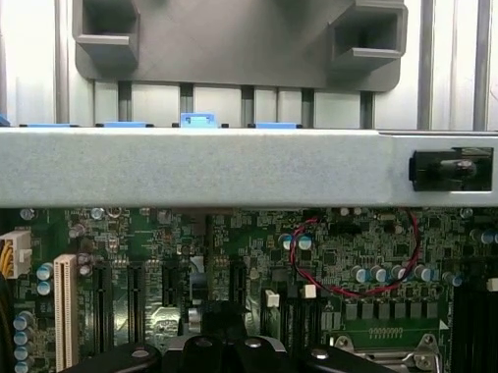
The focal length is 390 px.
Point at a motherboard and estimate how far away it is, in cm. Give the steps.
Location: (148, 265)
Edges: (13, 294), (453, 298)
Apparent size = √((453 - 13)² + (298 - 294)²) = 440 px
Actual size ≈ 27.4 cm
Distance from the camera = focal length · actual size / apparent size = 390 · 27.4 / 440 = 24.3 cm
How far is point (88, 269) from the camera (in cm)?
22.9
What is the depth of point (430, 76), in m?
0.258
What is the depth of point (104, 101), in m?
0.248
